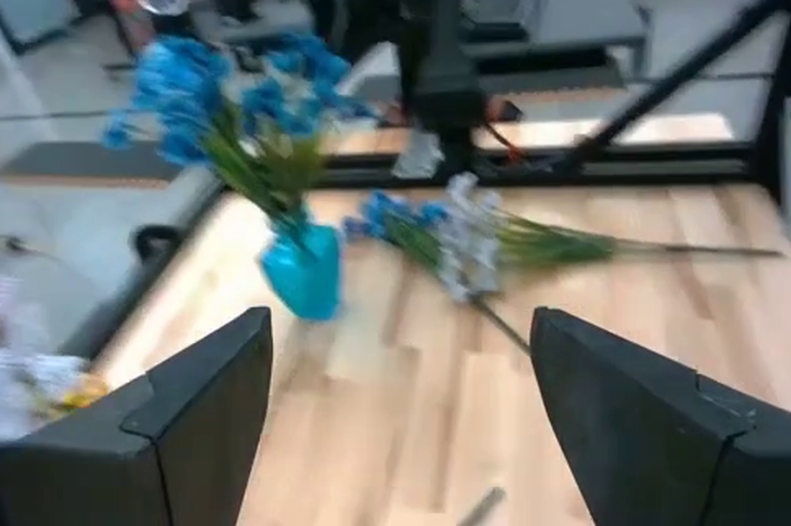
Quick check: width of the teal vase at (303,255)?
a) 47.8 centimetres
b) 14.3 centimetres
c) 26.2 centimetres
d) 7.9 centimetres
d) 7.9 centimetres
